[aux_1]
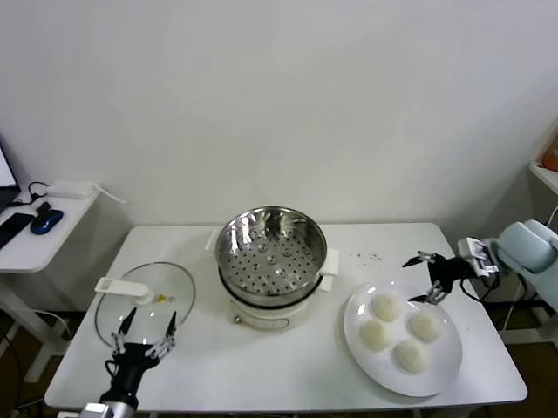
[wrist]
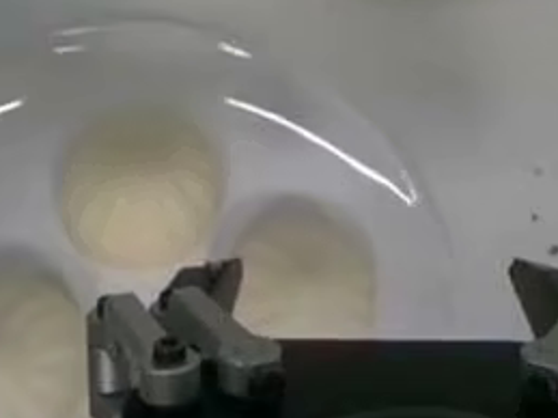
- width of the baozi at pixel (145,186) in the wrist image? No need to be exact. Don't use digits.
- Seventy-nine millimetres
